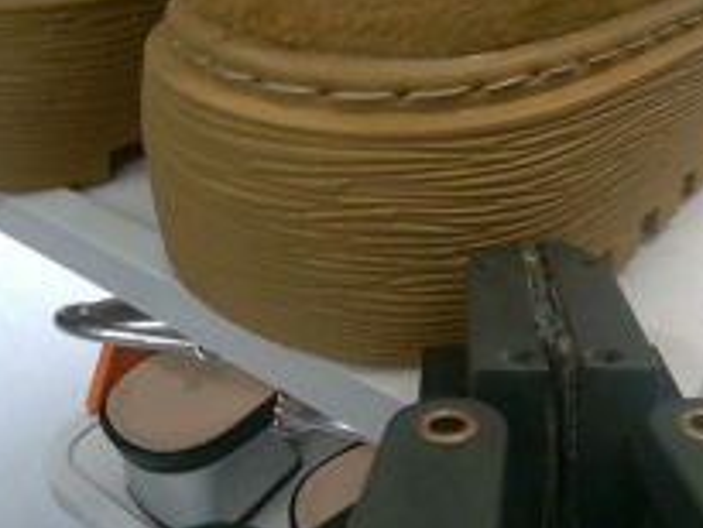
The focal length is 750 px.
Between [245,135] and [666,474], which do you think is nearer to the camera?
[666,474]

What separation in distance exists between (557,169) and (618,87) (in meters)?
0.02

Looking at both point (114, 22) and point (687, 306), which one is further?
point (114, 22)

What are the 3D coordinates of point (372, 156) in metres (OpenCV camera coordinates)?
(0.003, -0.015, 0.102)

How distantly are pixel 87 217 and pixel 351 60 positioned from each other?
78 millimetres

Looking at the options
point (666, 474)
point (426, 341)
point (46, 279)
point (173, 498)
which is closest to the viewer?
point (666, 474)

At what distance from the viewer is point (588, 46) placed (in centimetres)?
10.6

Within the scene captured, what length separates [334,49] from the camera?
10.4cm

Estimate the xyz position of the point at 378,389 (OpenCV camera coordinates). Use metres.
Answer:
(0.004, 0.017, 0.103)

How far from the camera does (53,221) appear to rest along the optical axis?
0.16 m

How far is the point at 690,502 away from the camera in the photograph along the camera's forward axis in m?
0.06

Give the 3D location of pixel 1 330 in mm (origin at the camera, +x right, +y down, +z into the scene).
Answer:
(-169, 33, 395)

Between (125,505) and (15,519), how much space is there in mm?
46

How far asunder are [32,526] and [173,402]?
88mm

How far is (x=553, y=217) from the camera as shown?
0.09 m

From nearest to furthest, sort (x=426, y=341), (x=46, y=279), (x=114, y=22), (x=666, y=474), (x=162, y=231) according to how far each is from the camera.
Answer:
(x=666, y=474), (x=426, y=341), (x=162, y=231), (x=114, y=22), (x=46, y=279)

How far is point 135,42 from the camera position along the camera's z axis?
160mm

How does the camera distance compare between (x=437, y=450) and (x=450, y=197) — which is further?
(x=450, y=197)

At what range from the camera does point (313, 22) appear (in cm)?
10.3

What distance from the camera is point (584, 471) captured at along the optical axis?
0.245 feet

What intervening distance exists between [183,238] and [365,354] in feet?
0.12

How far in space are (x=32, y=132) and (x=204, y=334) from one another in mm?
57

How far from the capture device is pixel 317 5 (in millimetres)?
102
